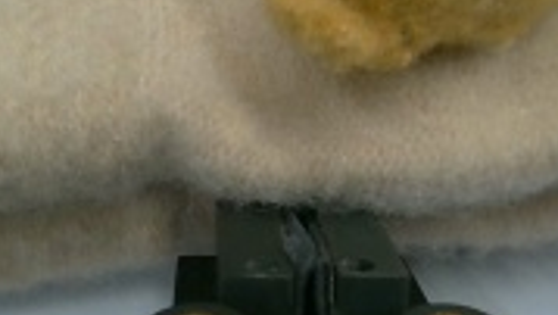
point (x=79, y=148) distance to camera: 9 centimetres
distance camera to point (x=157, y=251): 12 centimetres
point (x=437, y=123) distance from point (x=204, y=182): 3 centimetres
